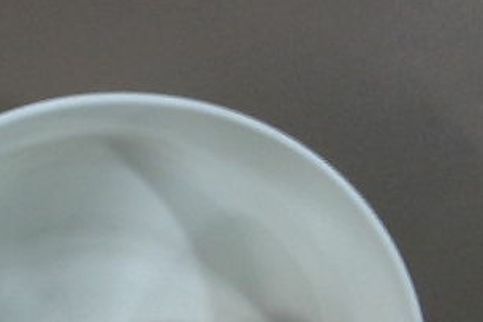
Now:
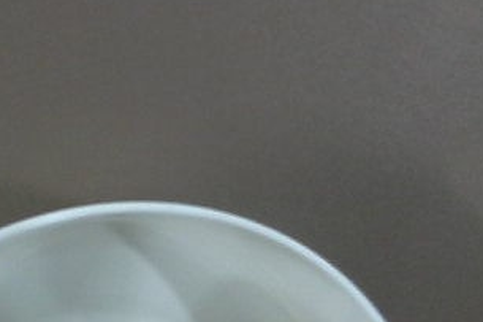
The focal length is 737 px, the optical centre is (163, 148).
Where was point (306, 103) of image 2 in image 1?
[312, 32]
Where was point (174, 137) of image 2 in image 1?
[177, 60]
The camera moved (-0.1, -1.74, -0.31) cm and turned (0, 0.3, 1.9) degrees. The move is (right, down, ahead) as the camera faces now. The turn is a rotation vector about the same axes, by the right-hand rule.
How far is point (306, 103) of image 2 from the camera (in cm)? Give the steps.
Match in image 1: (312, 32)
Lens distortion: small
Without the rotation = (312, 32) rotated by (0, -0.3, -1.9) degrees = (304, 27)
Shift in y = 27 - 103 = -76 px
Pixels from centre = 27 - 148 = -121 px
Depth = (focal length * move down - pixels from centre * move ahead) / shift = (737 * (-1.74) - (-121) * (-0.31)) / (-76) = (-1282.38 - 37.51) / (-76) = -1319.89 / (-76) = 17.4 cm
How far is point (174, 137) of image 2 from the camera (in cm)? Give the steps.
Match in image 1: (177, 60)
Lens distortion: small
Without the rotation = (177, 60) rotated by (0, -0.3, -1.9) degrees = (170, 60)
Shift in y = 60 - 137 = -77 px
Pixels from centre = 60 - 148 = -88 px
Depth = (focal length * move down - pixels from centre * move ahead) / shift = (737 * (-1.74) - (-88) * (-0.31)) / (-77) = (-1282.38 - 27.28) / (-77) = -1309.66 / (-77) = 17.0 cm
